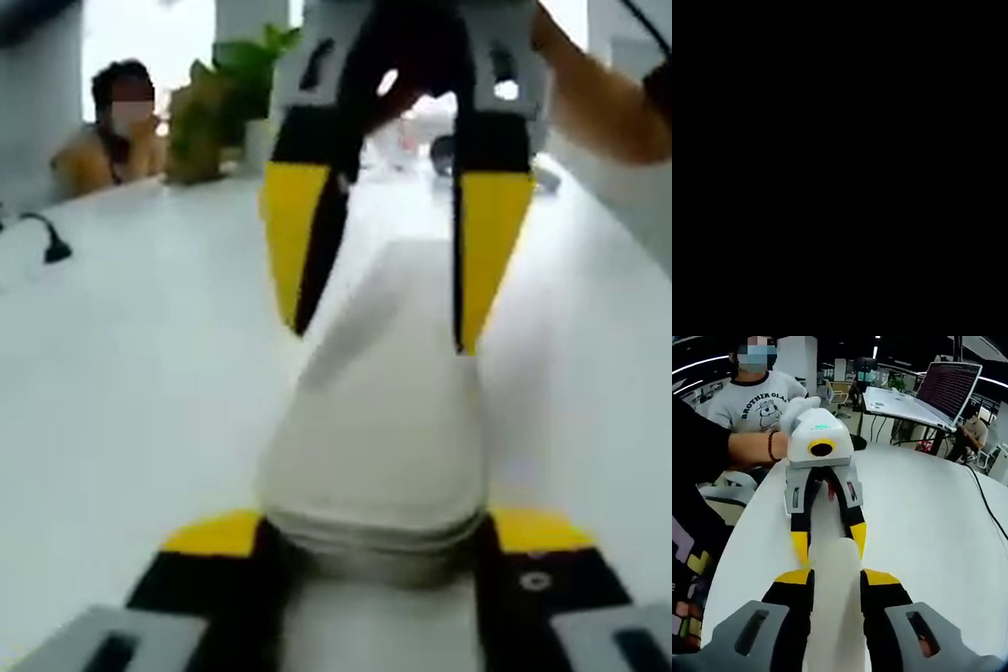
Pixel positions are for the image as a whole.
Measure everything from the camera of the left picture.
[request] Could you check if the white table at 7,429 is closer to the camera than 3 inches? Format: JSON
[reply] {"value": false}
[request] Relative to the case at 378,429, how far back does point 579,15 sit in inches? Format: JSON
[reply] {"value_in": 62.8}
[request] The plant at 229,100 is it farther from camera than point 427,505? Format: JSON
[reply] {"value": true}
